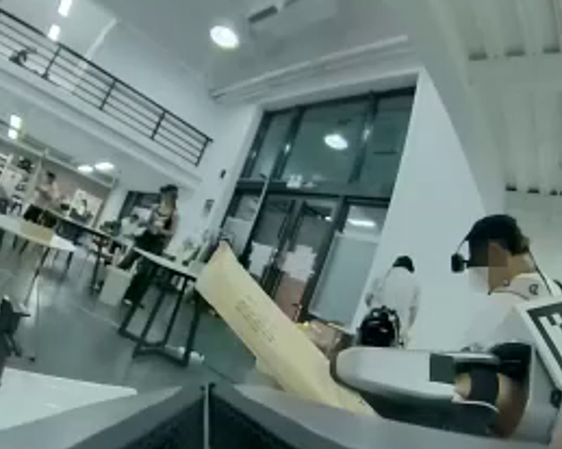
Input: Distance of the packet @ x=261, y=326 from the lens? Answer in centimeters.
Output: 22.9
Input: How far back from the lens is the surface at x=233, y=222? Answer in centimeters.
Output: 659.0
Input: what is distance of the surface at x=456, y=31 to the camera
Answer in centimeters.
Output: 187.3
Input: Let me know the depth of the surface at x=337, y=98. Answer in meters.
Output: 6.148
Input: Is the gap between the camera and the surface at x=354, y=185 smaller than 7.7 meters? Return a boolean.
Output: true
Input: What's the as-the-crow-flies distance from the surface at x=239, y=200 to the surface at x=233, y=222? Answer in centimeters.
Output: 49.2
